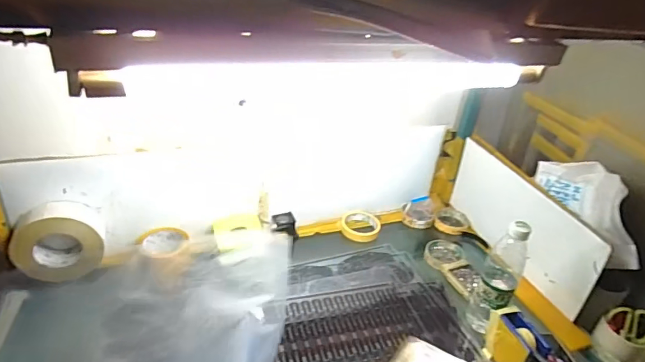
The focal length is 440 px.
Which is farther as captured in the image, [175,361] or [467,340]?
[467,340]

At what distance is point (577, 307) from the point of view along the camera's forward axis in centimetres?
86.2

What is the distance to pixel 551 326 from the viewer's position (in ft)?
2.914

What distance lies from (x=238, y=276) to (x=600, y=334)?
69.6 cm

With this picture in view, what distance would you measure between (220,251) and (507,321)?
55.3cm

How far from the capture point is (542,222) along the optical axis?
909mm

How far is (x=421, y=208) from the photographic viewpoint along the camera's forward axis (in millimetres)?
1152

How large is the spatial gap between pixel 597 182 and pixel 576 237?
10.9cm

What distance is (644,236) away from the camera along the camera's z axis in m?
0.853

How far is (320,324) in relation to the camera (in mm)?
808

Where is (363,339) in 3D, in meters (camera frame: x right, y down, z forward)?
(0.073, 0.281, 0.783)

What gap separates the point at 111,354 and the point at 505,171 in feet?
2.785

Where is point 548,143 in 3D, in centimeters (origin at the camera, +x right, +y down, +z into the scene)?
(55.8, -9.4, 109.5)

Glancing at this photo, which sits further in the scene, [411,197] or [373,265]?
[411,197]

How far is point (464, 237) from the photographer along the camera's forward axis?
1089 mm

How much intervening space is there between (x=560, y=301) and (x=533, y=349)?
25.0 centimetres

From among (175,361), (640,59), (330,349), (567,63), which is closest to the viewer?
(175,361)

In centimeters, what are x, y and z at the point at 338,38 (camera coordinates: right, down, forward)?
(1.9, -16.6, 51.4)

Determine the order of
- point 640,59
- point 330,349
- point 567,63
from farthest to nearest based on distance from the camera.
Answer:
point 567,63, point 640,59, point 330,349

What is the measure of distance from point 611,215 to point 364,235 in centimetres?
50.8

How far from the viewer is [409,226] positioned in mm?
1118

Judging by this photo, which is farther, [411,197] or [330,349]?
[411,197]

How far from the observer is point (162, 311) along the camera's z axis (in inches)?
30.12
